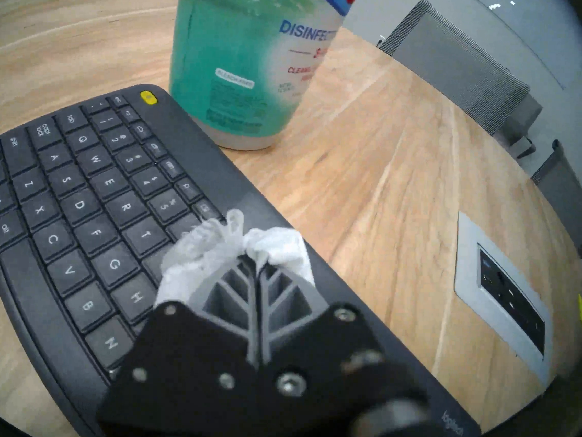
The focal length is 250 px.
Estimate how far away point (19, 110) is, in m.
0.148
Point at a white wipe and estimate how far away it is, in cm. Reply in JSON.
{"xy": [212, 244], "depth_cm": 12.0}
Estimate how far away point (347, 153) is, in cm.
24.4
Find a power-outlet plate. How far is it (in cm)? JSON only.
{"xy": [485, 296], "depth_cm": 19.3}
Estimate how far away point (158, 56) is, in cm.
23.7
